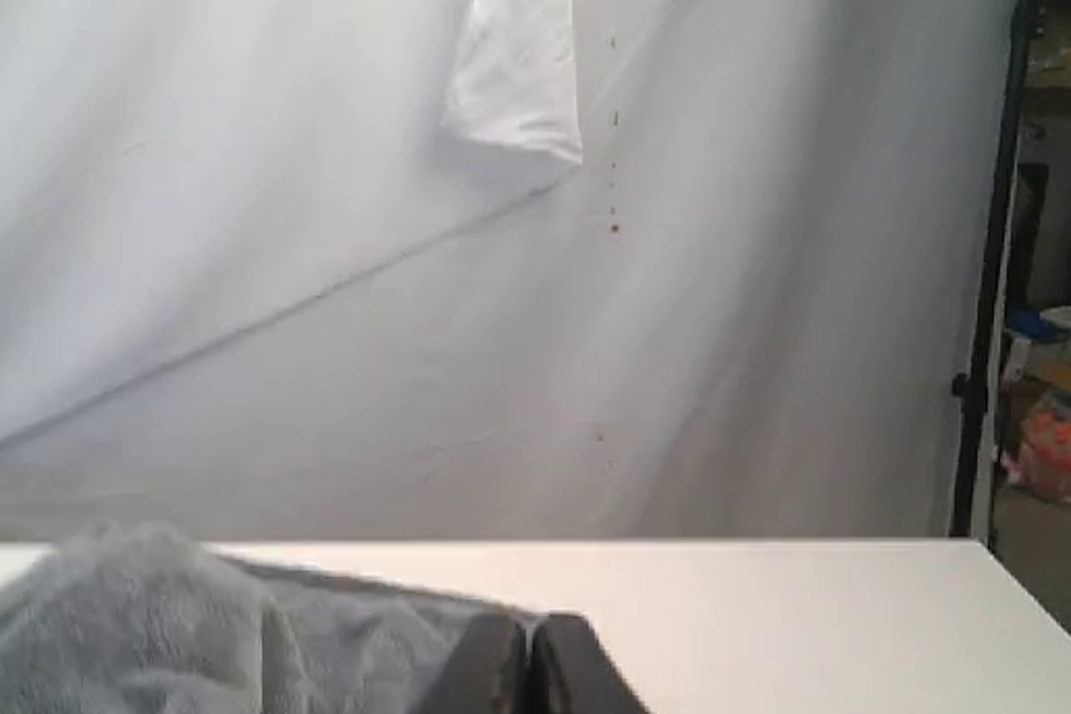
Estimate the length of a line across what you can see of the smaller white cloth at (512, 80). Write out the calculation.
Actual size ≈ 13.1 cm
Edge pixels: (450, 80), (575, 80)
Apparent size = 575 - 450 = 125 px
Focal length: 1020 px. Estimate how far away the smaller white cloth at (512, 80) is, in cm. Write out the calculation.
Depth = focal length * actual size / apparent size = 1020 * 13.1 / 125 = 106.9 cm
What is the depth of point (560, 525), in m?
1.300
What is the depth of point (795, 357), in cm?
124.4
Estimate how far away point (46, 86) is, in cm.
108.6
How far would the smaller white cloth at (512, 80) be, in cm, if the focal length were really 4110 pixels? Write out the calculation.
Depth = focal length * actual size / apparent size = 4110 * 13.1 / 125 = 430.7 cm
